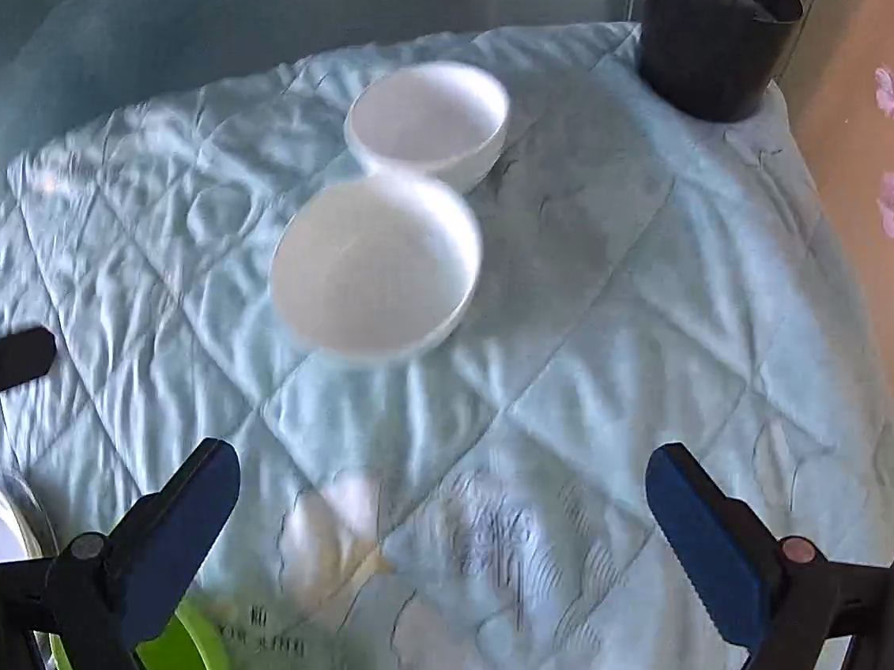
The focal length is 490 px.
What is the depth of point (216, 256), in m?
0.330
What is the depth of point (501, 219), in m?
0.310
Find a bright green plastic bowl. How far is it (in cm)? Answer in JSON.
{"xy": [189, 667], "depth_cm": 19.6}
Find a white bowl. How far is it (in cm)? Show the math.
Position in the image: (373, 271)
Edge pixels: (286, 231), (469, 300)
Span in the image = √((469 - 286)² + (300 - 231)²) = 196 px
Actual span ≈ 11.2 cm
Distance from the camera = focal length · actual span / span in the image = 490 · 11.2 / 196 = 28.0 cm
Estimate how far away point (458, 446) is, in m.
0.252
